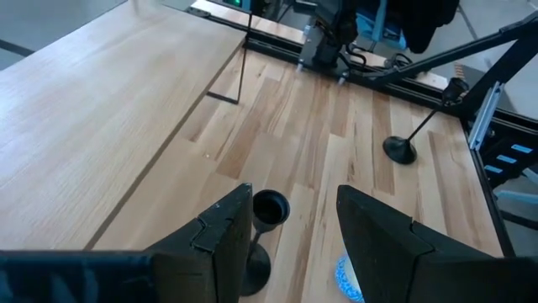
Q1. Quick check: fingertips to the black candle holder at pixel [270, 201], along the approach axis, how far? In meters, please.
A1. 0.106 meters

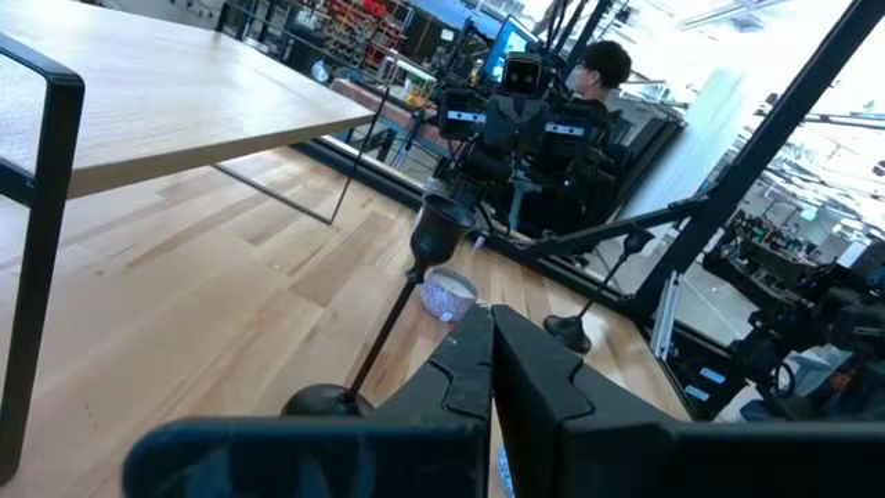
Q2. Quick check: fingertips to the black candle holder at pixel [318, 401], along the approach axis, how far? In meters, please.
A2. 0.129 meters

